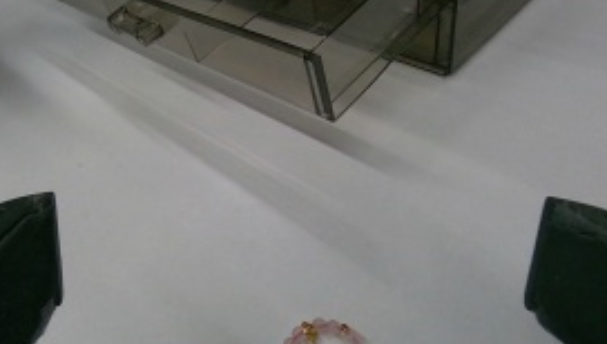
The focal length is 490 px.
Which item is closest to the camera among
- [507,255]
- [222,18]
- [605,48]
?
[507,255]

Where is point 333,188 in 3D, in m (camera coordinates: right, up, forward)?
(0.011, -0.007, 0.197)

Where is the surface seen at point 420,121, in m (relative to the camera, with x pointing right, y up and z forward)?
(0.049, 0.022, 0.216)

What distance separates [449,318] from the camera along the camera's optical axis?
15.4 cm

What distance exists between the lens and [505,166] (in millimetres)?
192

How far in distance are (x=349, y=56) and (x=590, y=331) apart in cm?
11.7

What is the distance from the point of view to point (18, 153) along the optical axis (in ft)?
0.808

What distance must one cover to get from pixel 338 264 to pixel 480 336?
49 millimetres

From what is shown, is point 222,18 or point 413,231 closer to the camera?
point 413,231

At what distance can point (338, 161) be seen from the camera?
0.676 feet

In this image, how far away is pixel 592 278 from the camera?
8.2 cm

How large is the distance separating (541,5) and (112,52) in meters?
0.247

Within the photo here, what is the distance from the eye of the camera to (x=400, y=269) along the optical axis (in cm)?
16.8

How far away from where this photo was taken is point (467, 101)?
22.0cm

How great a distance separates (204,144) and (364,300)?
4.28 inches

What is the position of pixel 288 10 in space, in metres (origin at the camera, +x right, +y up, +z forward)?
(-0.009, 0.092, 0.276)

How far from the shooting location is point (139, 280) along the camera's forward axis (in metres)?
0.179

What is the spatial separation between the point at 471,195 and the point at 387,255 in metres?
0.040

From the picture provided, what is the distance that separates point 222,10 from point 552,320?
0.908 feet

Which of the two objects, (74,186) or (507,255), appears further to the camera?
(74,186)

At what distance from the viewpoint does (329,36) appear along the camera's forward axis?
0.535 feet

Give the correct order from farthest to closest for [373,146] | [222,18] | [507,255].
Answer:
[222,18]
[373,146]
[507,255]
